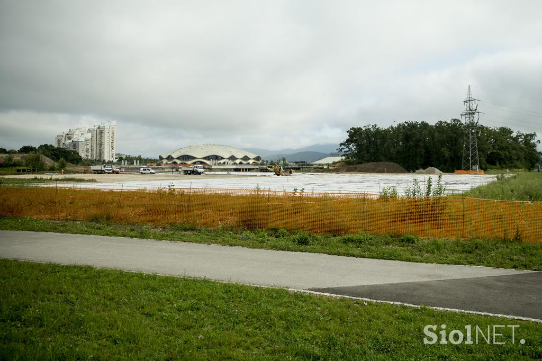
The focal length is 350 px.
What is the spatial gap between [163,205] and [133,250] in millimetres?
4175

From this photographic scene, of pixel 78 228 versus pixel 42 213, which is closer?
pixel 78 228

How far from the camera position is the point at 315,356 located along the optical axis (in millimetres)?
3818

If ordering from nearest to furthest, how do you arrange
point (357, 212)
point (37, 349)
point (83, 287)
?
1. point (37, 349)
2. point (83, 287)
3. point (357, 212)

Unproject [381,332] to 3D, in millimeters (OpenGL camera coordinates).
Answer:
(1374, -1885, -4309)

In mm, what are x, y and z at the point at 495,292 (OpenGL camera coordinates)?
(3787, -1900, -5875)

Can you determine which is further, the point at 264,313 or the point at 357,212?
the point at 357,212

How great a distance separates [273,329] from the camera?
14.3ft

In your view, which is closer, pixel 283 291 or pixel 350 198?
pixel 283 291

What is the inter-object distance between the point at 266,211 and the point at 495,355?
26.7 ft

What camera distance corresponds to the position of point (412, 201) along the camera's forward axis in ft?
36.5

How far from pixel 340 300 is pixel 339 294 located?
36 centimetres

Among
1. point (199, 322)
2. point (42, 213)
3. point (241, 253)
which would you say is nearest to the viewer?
point (199, 322)

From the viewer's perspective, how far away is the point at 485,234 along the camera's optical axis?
977cm

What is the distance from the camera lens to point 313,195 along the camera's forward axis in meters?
12.3

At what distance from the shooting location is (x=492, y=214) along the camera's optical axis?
1002 cm

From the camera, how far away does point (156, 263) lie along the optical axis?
24.3ft

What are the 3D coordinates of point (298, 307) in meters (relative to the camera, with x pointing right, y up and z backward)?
(0.39, -1.83, -5.01)

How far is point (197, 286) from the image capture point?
582 cm

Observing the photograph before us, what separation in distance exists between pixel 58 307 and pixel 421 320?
193 inches

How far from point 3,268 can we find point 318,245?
271 inches

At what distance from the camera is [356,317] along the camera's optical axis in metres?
4.72

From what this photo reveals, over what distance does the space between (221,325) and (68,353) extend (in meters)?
1.69
